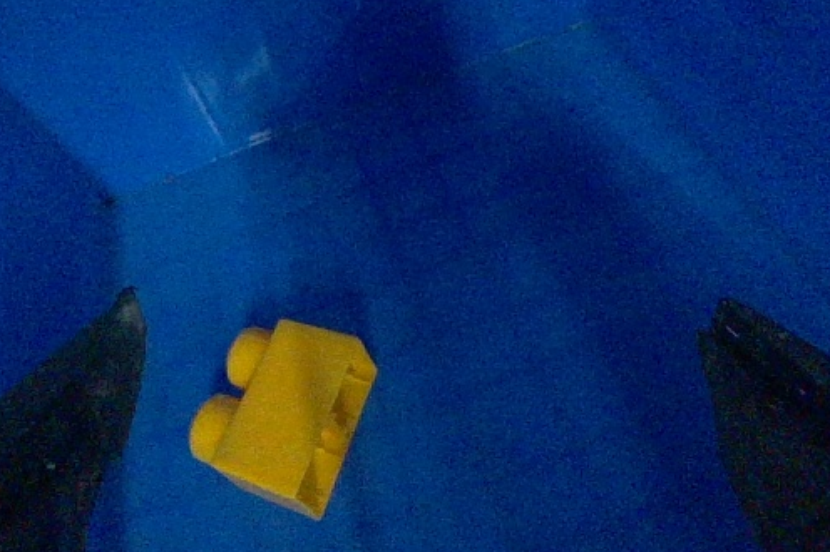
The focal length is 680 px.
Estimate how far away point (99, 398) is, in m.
0.085
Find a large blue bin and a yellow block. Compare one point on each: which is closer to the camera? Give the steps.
Large blue bin: at (474, 71), depth ≈ 38.7 cm
Yellow block: at (278, 442), depth ≈ 24.2 cm
Depths: 24.2 < 38.7
Answer: yellow block
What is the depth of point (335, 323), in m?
0.311
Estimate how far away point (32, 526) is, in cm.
7.1
